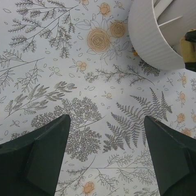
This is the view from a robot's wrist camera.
lateral correction for the floral table cover @ [42, 61] (centimeters; count right as positive) = -9.9
the floral table cover @ [42, 61] depth value (centimeters) = 24.2
